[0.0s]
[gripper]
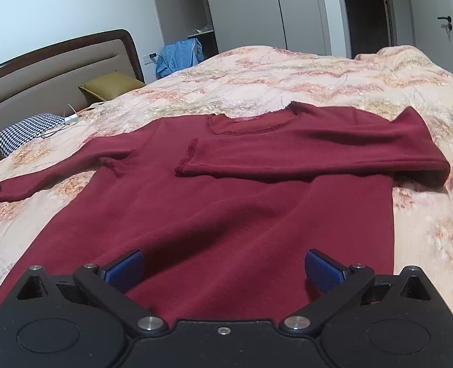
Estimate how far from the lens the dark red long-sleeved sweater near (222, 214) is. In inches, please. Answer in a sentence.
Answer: I'd estimate 8.3 in.
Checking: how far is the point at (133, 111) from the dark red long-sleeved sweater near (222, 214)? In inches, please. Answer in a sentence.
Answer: That's roughly 25.3 in.
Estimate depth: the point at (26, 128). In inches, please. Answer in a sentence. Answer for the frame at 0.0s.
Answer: The point at (26, 128) sits about 36.5 in away.
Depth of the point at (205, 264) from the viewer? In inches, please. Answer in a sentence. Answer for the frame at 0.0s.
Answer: The camera is 7.1 in from the point at (205, 264).
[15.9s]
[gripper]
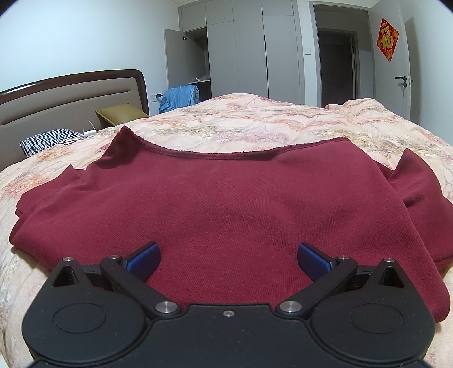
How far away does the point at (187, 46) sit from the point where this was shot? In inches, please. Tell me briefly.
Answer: Close to 108.7 in.
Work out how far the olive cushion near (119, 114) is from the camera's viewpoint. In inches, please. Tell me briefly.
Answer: Estimated at 60.0 in.
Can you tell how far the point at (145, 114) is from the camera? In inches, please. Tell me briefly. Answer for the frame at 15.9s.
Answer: 65.9 in from the camera.
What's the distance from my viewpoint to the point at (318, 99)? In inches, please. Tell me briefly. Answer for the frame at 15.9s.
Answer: Approximately 95.0 in.
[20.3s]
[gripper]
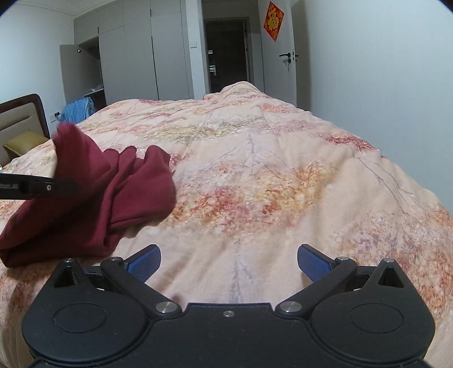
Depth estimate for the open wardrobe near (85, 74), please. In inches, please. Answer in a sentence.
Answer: The camera is 94.2 in from the open wardrobe near (85, 74).
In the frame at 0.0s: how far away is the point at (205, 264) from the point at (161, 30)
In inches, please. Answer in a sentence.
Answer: It's about 118.6 in.
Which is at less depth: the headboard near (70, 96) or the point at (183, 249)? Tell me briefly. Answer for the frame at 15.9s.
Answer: the point at (183, 249)
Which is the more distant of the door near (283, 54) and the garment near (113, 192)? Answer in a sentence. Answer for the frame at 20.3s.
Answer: My answer is the door.
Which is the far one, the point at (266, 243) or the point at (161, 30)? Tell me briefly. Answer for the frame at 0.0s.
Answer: The point at (161, 30).
